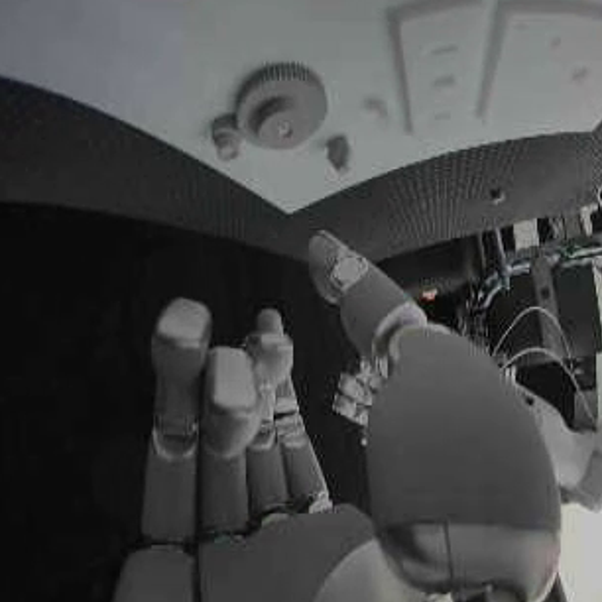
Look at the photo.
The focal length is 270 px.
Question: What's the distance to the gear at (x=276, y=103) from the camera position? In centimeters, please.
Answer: 15.4 cm.

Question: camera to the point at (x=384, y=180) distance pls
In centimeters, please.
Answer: 30.2 cm.

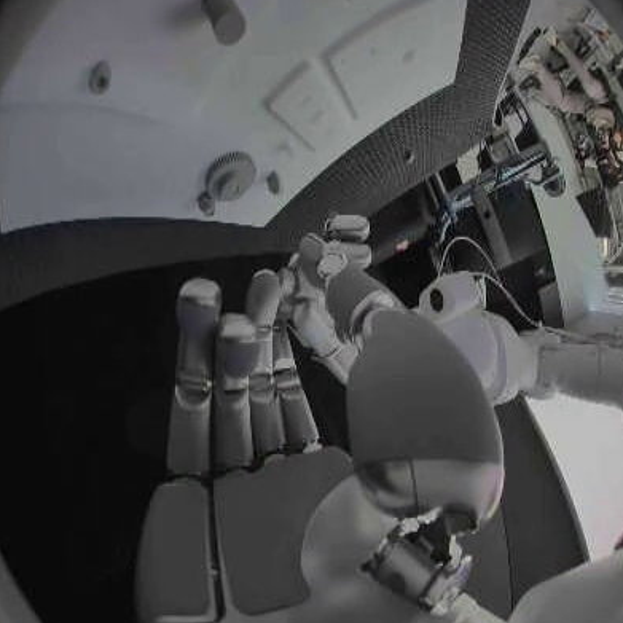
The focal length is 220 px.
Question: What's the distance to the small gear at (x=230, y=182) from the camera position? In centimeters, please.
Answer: 21.9 cm.

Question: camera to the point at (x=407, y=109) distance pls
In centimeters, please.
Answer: 24.7 cm.

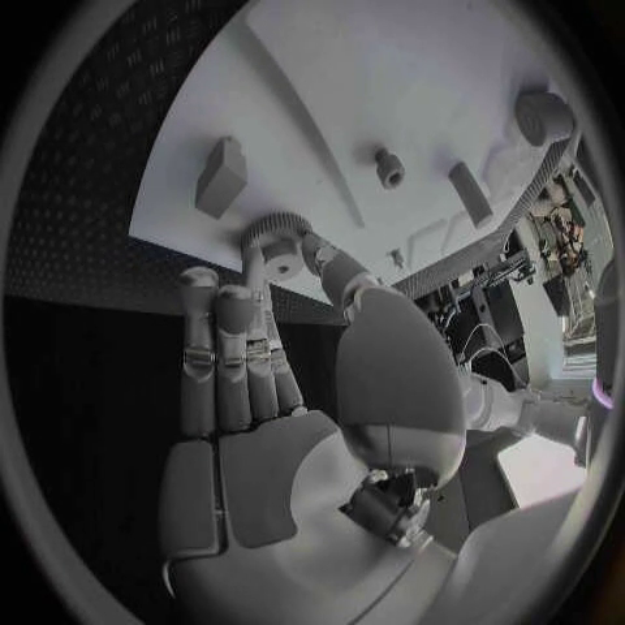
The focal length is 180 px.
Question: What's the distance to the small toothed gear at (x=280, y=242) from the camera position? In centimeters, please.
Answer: 11.7 cm.

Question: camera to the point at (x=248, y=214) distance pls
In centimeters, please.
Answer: 10.4 cm.

